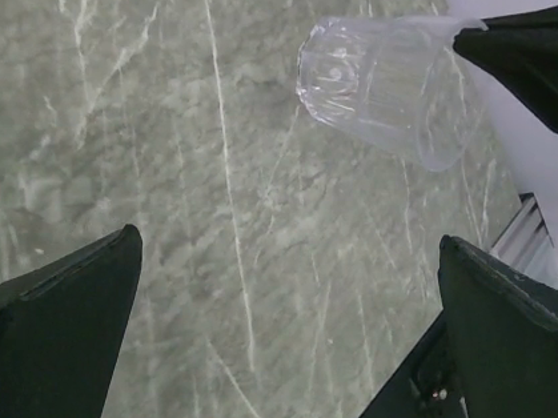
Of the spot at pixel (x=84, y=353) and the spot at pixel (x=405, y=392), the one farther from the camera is the spot at pixel (x=405, y=392).
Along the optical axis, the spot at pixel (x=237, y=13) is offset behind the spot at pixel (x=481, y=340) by 12.6 inches.
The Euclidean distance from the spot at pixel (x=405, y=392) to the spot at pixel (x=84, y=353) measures 17.4 inches.
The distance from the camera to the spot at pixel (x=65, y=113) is 13.0 inches.
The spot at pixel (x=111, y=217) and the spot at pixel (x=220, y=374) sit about 5.3 inches from each other.
